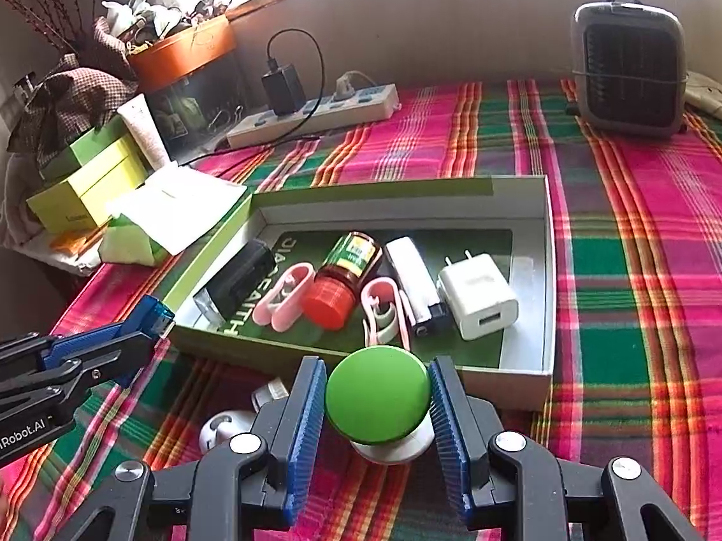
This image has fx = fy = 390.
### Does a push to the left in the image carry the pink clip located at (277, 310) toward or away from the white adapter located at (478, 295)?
Away from.

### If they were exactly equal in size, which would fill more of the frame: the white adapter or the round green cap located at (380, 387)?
The round green cap.

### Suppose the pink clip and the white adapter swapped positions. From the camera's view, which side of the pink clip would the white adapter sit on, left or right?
Left.

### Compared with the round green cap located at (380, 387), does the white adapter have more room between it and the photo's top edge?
No.

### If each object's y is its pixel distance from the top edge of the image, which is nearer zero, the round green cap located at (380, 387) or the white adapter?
The white adapter.

